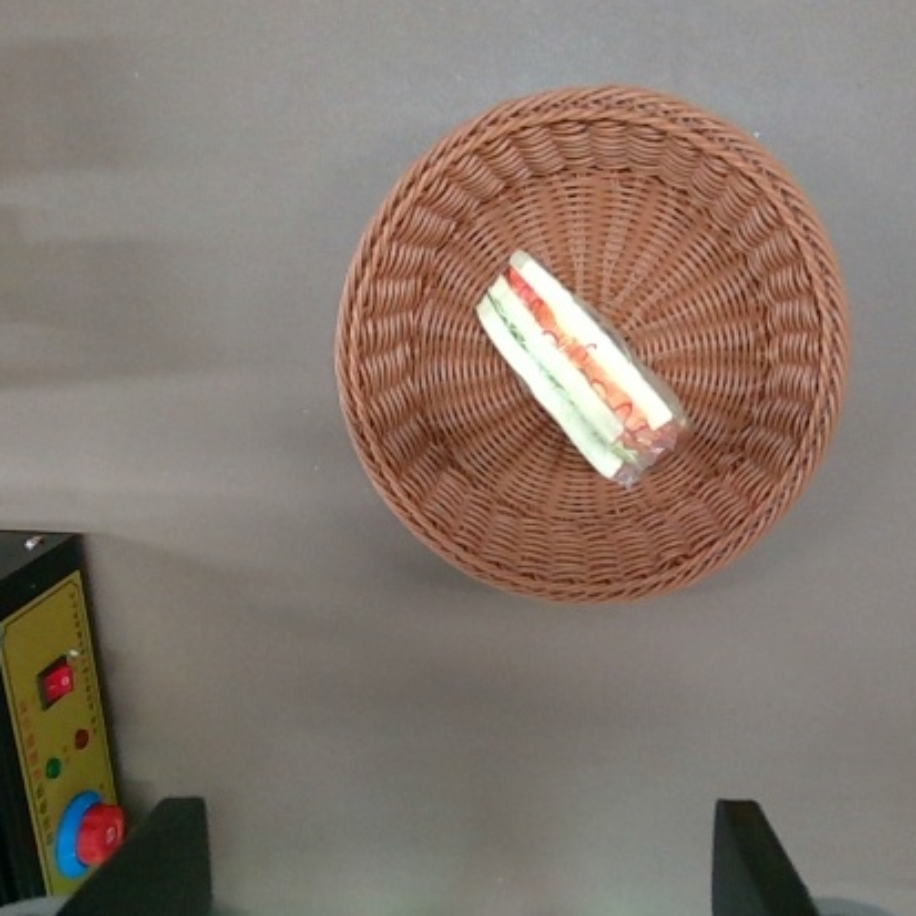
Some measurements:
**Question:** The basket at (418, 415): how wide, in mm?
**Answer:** Probably around 291 millimeters.

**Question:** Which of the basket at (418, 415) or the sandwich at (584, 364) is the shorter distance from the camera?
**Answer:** Pretty sure it's the sandwich.

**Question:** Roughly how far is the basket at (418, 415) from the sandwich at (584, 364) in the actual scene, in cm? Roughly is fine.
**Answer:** It's about 14 centimeters.

